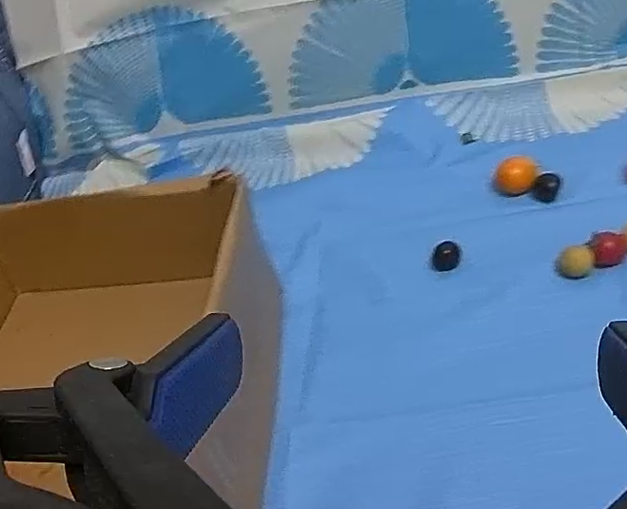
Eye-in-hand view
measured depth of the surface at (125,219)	0.60 metres
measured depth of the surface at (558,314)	0.52 metres
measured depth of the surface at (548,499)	0.41 metres
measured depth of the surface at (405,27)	0.78 metres
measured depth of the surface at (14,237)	0.63 metres
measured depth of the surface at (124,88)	0.83 metres
